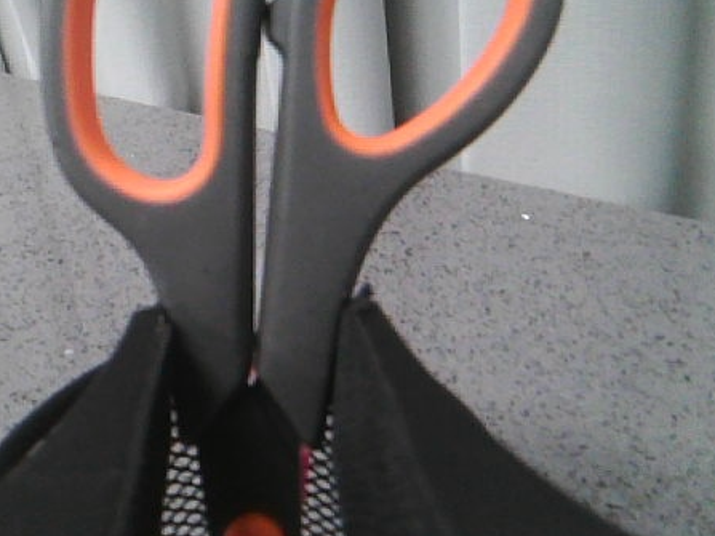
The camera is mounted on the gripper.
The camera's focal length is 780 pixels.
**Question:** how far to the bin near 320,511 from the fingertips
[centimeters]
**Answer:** approximately 3.9 cm

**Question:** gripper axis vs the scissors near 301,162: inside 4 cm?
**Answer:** yep

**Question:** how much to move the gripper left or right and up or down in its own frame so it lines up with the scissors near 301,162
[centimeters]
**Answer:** 0.6 cm right, then 2.8 cm up

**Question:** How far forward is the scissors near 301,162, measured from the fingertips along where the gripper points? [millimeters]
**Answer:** approximately 11 mm

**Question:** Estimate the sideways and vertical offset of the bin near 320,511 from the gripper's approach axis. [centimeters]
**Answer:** 1.0 cm right, then 3.6 cm down

